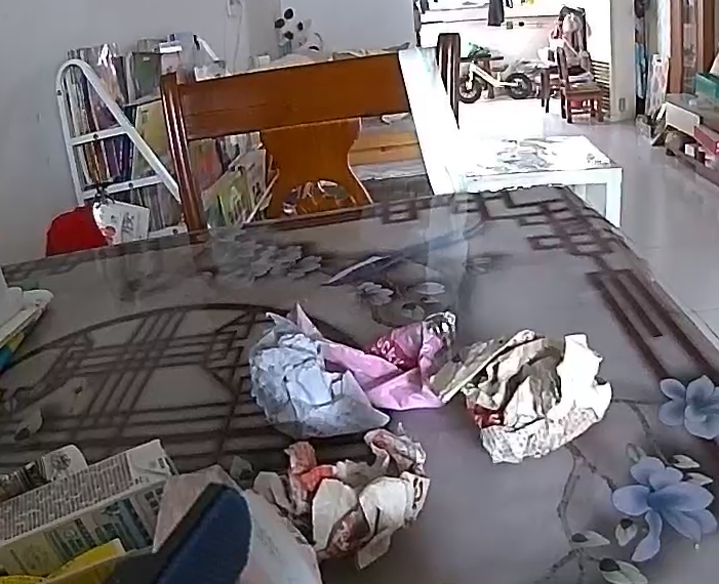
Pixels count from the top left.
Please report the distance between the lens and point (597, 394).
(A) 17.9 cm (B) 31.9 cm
B

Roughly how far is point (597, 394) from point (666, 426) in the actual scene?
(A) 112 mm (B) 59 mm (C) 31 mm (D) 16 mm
B

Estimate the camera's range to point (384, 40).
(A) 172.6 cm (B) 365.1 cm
B

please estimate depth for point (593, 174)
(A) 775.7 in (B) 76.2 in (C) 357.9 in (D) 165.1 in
B

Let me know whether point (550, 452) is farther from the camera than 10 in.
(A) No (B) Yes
B

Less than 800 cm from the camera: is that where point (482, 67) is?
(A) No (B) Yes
B

